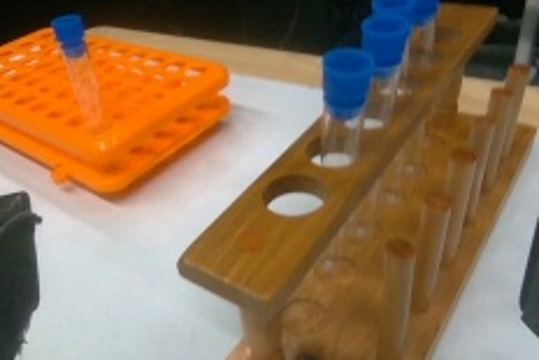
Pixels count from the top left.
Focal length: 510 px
(1) If the robot kept only the right half of the image, would the orange rack located at (163, 103) still be visible?
Solution: No
(2) Which side of centre would the orange rack located at (163, 103) appear on in a copy of this photo wrongly mirrored left-to-right twice, left or right?
Solution: Left
